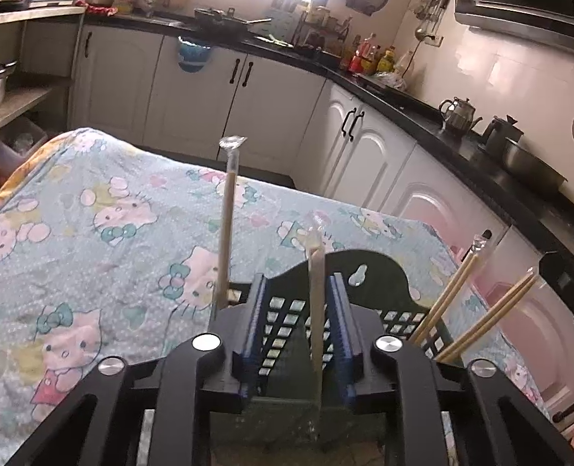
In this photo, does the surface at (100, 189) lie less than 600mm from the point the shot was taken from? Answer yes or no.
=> Yes
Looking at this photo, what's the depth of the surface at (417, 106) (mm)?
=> It's about 1074mm away.
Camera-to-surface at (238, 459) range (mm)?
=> The surface at (238, 459) sits about 198mm away.
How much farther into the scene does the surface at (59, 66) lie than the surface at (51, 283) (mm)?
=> Approximately 818mm.
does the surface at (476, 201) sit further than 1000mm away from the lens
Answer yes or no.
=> No
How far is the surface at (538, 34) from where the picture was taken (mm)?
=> Maybe 743mm.
